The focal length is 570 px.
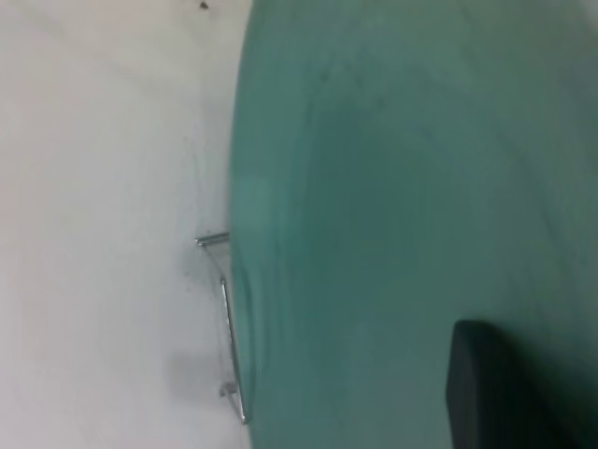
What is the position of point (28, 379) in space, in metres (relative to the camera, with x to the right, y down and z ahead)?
(-0.139, 0.079, 0.301)

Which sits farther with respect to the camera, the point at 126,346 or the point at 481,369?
the point at 126,346

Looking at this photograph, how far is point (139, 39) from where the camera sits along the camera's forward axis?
316 millimetres

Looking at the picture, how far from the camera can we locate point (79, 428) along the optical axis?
30.6cm

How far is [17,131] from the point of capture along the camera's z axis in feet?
0.992

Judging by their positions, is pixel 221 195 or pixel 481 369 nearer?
pixel 481 369

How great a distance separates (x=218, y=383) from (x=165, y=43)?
193mm

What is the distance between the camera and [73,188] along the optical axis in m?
0.308

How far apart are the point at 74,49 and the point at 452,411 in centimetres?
27.6

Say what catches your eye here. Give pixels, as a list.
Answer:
- green plate [401,206]
- rack wire [229,326]

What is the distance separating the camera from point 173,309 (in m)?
0.318

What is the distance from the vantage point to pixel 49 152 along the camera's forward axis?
1.002 ft

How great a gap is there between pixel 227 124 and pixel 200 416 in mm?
165

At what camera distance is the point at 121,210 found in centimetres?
31.3

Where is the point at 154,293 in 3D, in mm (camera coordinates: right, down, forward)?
(-77, 35, 316)

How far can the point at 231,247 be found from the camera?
0.317 m

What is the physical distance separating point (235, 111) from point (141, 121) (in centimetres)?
5.2
